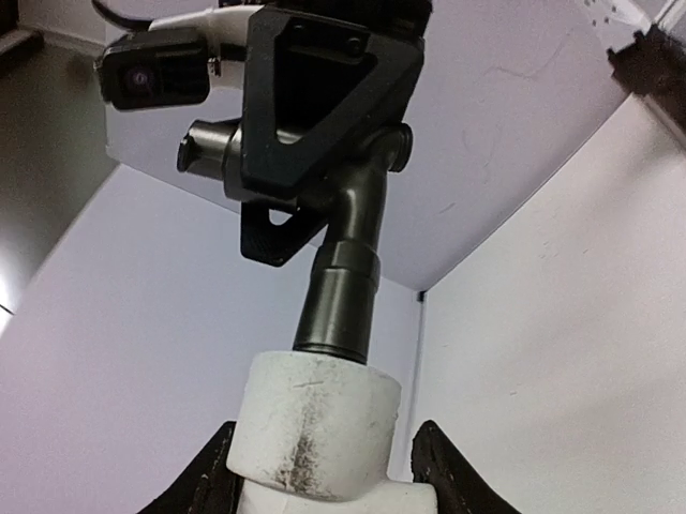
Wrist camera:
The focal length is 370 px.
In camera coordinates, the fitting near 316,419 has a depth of 6.8 centimeters.
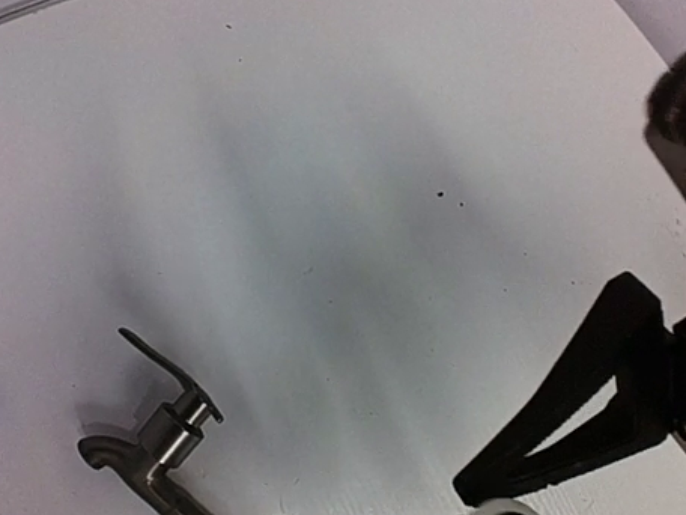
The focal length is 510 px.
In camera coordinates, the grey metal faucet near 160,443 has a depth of 24.7 centimeters.
